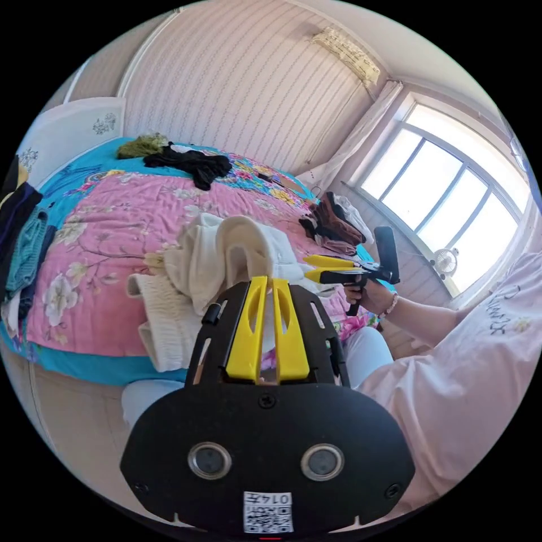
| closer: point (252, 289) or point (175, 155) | Point (252, 289). |
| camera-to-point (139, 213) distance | 36.8 centimetres. |
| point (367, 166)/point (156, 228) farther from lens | Point (367, 166). |
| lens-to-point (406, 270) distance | 121.9 centimetres. |
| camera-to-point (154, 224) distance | 37.3 centimetres. |
